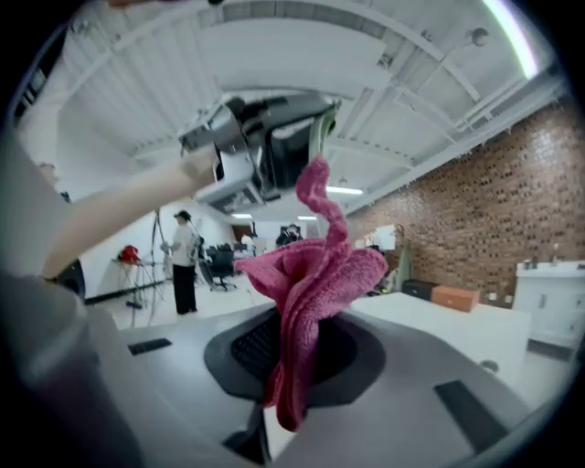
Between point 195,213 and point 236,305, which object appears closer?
point 236,305

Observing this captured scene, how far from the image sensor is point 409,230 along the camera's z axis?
2.361 meters

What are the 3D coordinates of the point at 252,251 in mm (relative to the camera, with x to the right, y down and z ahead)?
(-1793, 776, 5506)

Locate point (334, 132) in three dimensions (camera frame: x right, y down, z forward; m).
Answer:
(0.602, -1.607, 1.860)

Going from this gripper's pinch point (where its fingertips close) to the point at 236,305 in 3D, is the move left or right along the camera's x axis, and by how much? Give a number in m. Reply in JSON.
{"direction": "left", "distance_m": 1.069}

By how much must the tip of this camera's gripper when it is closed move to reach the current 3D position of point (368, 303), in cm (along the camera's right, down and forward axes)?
(41.8, 34.4, 57.2)

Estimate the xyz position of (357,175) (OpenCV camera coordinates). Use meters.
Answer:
(1.520, -1.432, 3.082)

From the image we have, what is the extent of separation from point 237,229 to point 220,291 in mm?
4016

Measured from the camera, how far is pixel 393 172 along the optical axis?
2.709m

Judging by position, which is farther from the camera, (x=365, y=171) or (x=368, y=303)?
(x=365, y=171)

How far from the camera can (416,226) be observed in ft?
7.155

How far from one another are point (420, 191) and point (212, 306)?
441.2 centimetres

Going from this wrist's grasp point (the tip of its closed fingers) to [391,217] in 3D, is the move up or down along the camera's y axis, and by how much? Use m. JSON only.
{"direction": "up", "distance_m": 0.432}

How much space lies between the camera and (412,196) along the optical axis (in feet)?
7.395

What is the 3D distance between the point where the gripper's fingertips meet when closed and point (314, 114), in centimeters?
18.2

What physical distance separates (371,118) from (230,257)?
4.163 meters

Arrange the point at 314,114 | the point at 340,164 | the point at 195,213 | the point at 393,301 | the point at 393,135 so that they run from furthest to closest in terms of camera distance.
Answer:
the point at 195,213 > the point at 340,164 > the point at 393,135 > the point at 393,301 > the point at 314,114

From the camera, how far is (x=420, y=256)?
205.7 cm

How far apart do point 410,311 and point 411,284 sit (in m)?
0.298

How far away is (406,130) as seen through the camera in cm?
151.6

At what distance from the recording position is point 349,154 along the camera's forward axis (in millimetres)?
2390

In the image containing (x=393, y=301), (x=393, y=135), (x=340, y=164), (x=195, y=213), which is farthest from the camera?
(x=195, y=213)

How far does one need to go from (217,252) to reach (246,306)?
1.852 metres

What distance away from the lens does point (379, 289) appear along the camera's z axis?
2.423 metres

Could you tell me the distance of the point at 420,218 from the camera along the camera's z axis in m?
2.076

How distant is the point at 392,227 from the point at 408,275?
0.958 m

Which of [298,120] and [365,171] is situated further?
[365,171]
